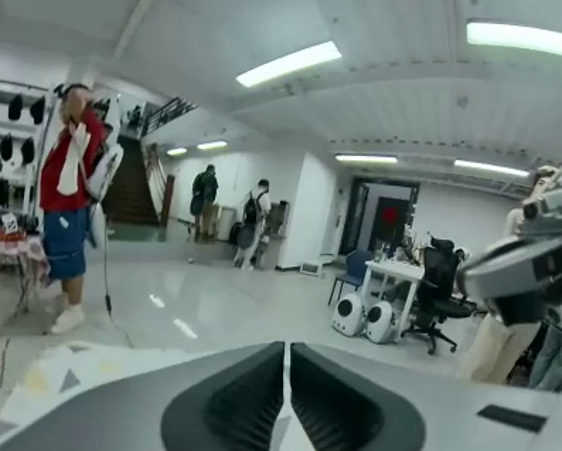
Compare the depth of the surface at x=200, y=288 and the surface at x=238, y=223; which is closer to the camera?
the surface at x=200, y=288
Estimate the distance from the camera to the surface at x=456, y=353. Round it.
1.8 m
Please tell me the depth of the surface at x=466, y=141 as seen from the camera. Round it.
2.8 m
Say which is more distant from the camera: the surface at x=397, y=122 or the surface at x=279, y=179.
the surface at x=279, y=179
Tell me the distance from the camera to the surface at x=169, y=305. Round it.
2.0 m
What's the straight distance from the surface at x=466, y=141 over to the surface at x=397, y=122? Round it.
1.3 m
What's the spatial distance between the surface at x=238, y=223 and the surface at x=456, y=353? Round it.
4.6 m
